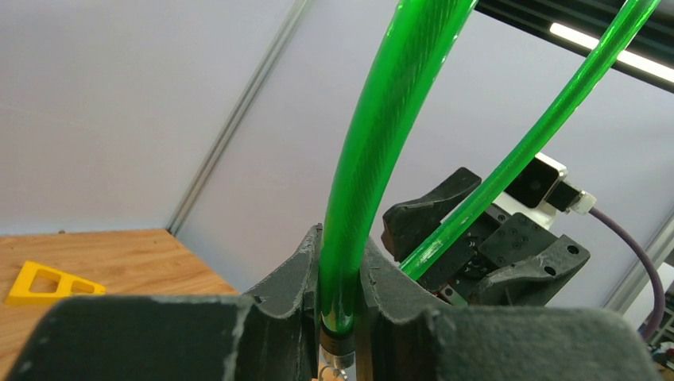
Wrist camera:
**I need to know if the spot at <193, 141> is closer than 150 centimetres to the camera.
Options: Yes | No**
Yes

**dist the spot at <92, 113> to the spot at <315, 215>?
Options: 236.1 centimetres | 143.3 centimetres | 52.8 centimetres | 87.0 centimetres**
52.8 centimetres

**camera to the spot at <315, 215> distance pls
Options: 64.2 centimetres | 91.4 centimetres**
91.4 centimetres

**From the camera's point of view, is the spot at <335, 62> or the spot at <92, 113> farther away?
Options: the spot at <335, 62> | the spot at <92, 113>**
the spot at <335, 62>

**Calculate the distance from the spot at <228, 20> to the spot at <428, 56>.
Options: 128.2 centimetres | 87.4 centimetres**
87.4 centimetres

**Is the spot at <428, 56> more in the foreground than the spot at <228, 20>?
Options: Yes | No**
Yes

